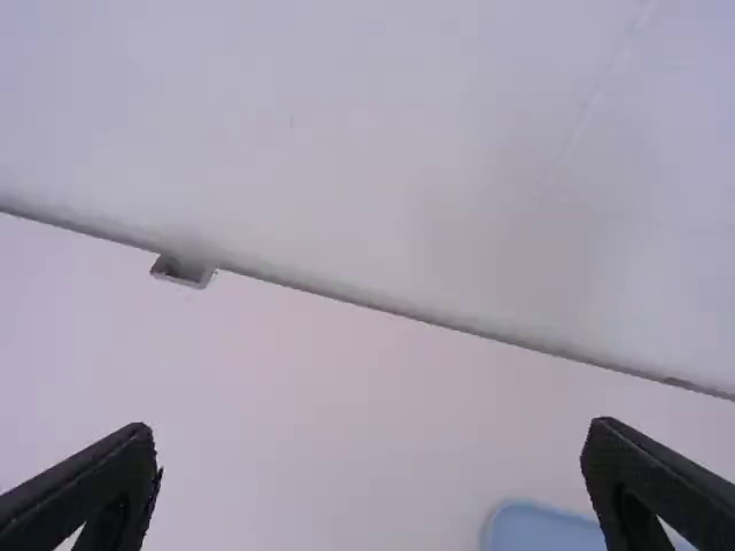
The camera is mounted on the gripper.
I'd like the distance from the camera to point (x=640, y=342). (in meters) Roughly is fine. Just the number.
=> 0.48
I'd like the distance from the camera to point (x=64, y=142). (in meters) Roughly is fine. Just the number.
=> 0.44
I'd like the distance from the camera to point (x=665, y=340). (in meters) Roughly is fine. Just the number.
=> 0.46
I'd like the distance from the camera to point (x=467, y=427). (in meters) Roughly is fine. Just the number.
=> 0.43
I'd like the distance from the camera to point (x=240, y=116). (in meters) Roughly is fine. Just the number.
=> 0.37
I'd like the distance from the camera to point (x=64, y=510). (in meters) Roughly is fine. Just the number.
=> 0.07
